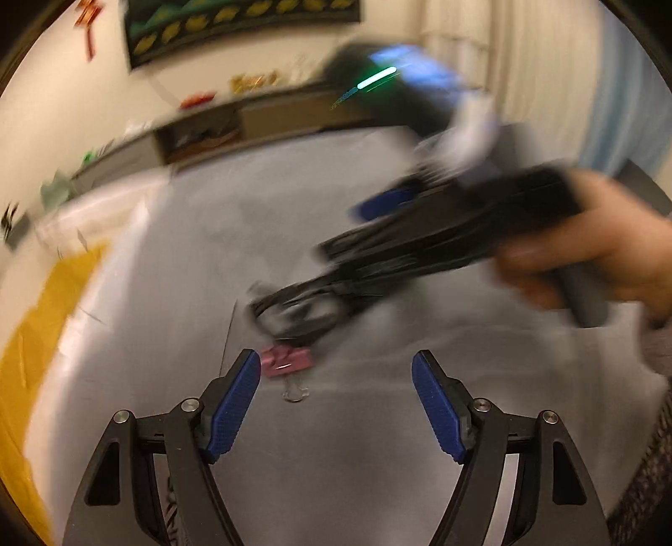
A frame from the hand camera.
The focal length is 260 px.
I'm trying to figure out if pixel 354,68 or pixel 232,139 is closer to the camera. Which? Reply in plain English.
Pixel 354,68 is closest.
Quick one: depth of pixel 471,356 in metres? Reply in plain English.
That's 0.164 m.
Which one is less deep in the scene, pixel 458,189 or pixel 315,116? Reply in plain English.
I'd say pixel 458,189.
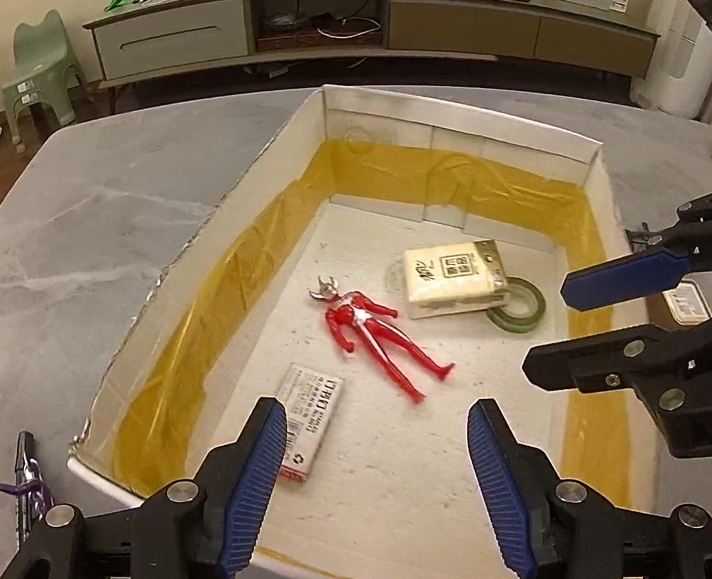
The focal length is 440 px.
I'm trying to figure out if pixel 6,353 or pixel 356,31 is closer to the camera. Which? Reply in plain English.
Pixel 6,353 is closest.
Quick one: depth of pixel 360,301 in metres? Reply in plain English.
That's 0.317 m.
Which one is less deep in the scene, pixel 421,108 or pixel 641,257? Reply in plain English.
I'd say pixel 641,257.
